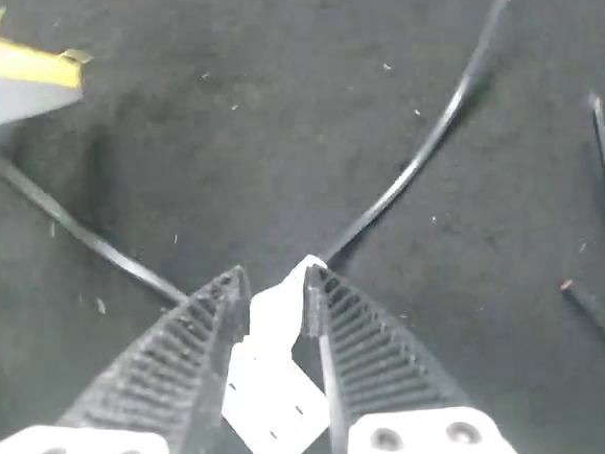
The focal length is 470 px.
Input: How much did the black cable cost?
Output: The photo can't tell.
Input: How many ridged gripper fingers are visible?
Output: Two.
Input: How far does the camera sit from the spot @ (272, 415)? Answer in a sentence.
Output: In camera coordinates, the spot @ (272, 415) has a depth of 17.9 centimeters.
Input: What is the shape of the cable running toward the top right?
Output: It is long and thin with a gentle curve.
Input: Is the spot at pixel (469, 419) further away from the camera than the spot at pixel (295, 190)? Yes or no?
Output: No
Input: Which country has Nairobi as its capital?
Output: Nairobi is the capital of Kenya.
